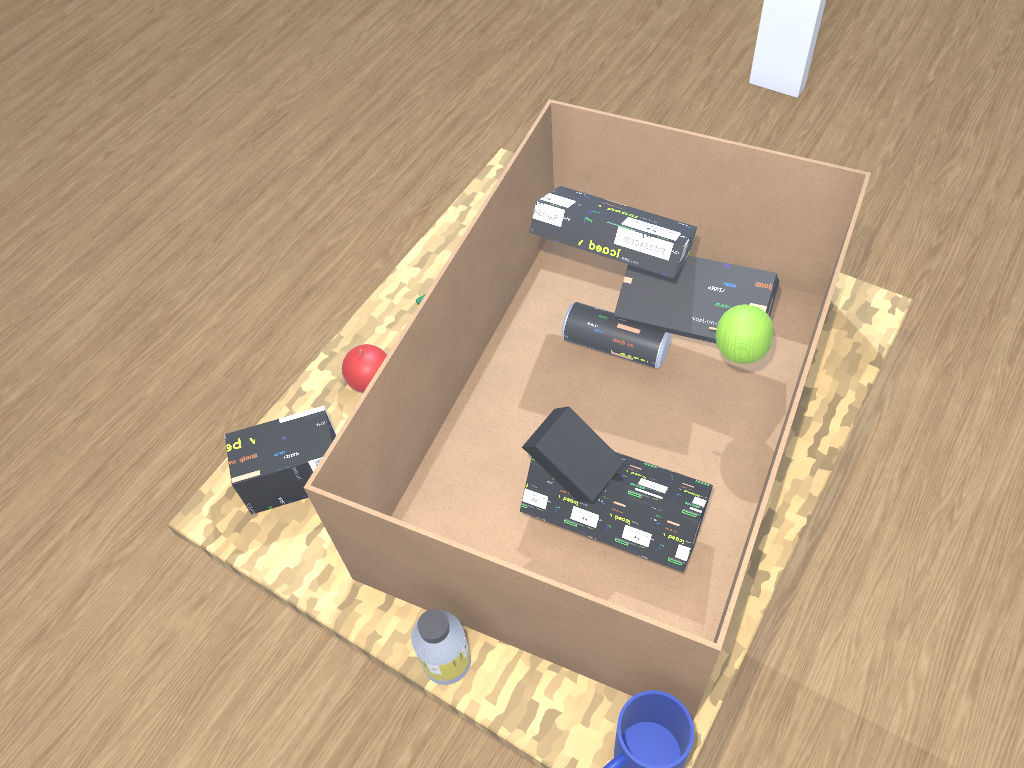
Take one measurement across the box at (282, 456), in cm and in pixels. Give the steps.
True span ~ 9.8 cm
Endpoints: (273, 421), (295, 500)
Span in pixels = sqrt((295 - 273)**2 + (500 - 421)**2) = 82 px
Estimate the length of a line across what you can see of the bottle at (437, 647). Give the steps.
True span ~ 5.0 cm
Endpoints: (417, 656), (465, 637)
Span in pixels = sqrt((465 - 417)**2 + (656 - 637)**2) = 52 px
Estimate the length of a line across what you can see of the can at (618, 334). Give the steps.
True span ~ 13.7 cm
Endpoints: (564, 318), (667, 350)
Span in pixels = sqrt((667 - 564)**2 + (350 - 318)**2) = 108 px
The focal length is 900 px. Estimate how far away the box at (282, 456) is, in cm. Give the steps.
Distance = focal length * true span / span in pixels = 900 * 9.8 / 82 = 107.6 cm
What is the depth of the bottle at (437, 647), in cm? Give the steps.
Distance = focal length * true span / span in pixels = 900 * 5.0 / 52 = 86.5 cm
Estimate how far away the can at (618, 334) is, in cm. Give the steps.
Distance = focal length * true span / span in pixels = 900 * 13.7 / 108 = 114.2 cm
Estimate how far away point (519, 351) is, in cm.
118.6
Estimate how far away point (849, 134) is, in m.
2.76
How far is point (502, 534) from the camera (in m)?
1.04
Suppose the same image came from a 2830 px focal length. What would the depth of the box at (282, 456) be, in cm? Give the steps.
Distance = focal length * true span / span in pixels = 2830 * 9.8 / 82 = 338.2 cm
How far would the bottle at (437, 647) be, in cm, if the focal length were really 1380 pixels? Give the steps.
Distance = focal length * true span / span in pixels = 1380 * 5.0 / 52 = 132.7 cm
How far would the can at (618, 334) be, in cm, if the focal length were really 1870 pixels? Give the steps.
Distance = focal length * true span / span in pixels = 1870 * 13.7 / 108 = 237.2 cm
